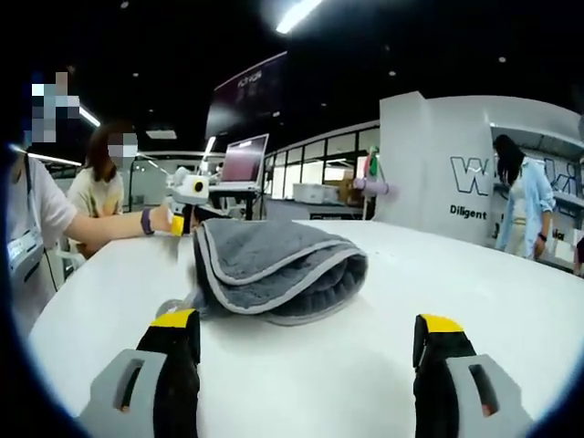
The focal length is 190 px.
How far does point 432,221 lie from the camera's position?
2.131 meters

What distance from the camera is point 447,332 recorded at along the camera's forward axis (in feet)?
0.215

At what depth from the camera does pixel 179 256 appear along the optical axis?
287 mm

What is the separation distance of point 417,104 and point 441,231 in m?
1.808

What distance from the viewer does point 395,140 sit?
235.9cm

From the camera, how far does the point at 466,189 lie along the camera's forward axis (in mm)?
1745

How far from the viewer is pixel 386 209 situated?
8.400ft

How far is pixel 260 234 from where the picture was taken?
8.22 inches

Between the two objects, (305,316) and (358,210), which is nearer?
(305,316)

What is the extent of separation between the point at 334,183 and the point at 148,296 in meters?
3.150

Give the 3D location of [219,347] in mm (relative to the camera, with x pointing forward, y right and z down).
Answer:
(119, -66, 92)

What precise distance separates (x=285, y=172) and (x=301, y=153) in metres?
0.927

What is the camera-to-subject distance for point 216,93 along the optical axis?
0.869 metres

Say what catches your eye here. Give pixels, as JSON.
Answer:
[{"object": "wall", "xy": [470, 179]}]

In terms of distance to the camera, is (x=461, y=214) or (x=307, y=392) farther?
(x=461, y=214)

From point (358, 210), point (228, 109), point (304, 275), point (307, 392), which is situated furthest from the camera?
point (358, 210)

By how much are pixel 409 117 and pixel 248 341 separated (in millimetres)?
3020

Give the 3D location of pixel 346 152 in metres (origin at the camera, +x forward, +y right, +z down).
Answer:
(4.125, 0.963, -1.732)
